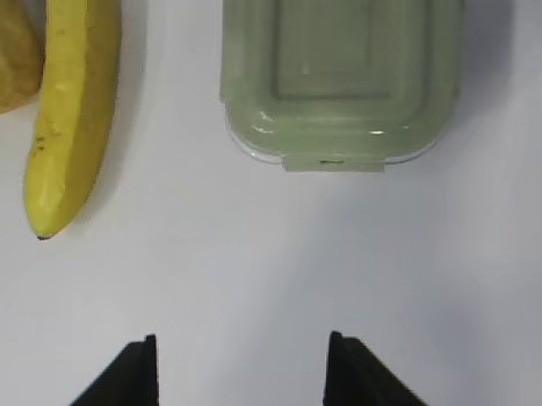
gripper aim correction toward the lunch box located at [341, 75]: Right by 48 mm; up by 42 mm
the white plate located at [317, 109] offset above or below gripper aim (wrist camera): Can't see any white plate
